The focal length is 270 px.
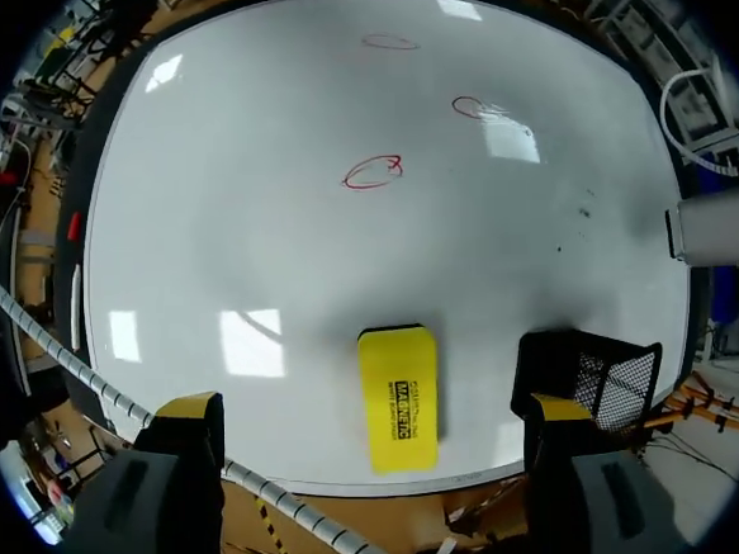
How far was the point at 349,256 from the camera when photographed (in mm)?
188

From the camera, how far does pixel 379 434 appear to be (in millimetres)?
159

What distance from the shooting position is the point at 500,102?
0.628ft

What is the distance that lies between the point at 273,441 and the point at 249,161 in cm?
23.4

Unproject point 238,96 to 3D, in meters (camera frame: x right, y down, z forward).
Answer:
(-0.126, -0.174, 0.192)

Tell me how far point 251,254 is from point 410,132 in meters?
0.156

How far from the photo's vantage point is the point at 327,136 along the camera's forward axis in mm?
190

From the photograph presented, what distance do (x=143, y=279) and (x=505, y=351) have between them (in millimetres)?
326

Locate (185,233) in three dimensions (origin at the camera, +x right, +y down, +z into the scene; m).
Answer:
(-0.157, -0.038, 0.188)

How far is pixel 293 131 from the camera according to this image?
191 millimetres

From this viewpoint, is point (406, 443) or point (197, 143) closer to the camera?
point (406, 443)

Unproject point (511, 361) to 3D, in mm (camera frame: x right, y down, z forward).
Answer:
(114, 68, 186)

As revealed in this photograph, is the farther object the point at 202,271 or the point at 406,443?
the point at 202,271

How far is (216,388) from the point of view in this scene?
0.185 meters

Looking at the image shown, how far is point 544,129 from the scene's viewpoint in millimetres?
191

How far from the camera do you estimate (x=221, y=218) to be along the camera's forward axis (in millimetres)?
188

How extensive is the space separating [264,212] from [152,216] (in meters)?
0.127

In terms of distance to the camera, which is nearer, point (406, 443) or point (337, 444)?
point (406, 443)

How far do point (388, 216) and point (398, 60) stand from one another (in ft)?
0.540

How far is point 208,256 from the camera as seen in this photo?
18.7 centimetres

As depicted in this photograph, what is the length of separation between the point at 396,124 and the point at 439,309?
0.491 feet
